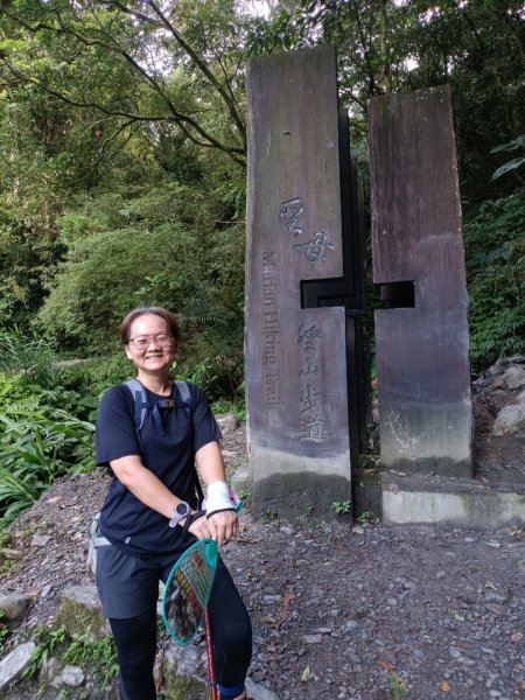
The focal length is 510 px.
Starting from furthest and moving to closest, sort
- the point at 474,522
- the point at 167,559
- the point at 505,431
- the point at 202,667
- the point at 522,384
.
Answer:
the point at 522,384 → the point at 505,431 → the point at 474,522 → the point at 202,667 → the point at 167,559

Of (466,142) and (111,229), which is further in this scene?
(466,142)

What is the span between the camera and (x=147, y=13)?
7.67 metres

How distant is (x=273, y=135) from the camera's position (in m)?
3.57

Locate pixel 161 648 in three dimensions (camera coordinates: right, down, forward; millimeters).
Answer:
(-473, 1398, 2412)

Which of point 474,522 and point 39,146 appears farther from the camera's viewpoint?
point 39,146

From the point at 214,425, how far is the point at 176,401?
16 cm

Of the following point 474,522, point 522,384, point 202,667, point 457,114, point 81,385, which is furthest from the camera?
point 457,114

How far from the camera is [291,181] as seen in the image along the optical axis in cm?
354

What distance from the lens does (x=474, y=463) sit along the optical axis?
3553 mm

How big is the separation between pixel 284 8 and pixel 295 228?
18.9ft

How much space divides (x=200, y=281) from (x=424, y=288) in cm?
451

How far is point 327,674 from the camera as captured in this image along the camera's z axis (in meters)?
2.21

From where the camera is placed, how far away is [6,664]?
2582 millimetres

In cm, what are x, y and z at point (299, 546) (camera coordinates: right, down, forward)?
(23, 125, 326)

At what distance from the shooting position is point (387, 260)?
3705 millimetres

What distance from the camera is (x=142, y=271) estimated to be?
7242 millimetres

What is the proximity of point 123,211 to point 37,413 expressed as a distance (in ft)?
11.1

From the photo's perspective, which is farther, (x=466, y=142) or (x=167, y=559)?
(x=466, y=142)

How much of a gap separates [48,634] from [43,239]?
998 centimetres

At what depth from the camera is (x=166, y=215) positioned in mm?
7793

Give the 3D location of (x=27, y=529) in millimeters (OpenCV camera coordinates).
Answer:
(-1820, 1387, 3982)

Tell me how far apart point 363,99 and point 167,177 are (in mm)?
3915
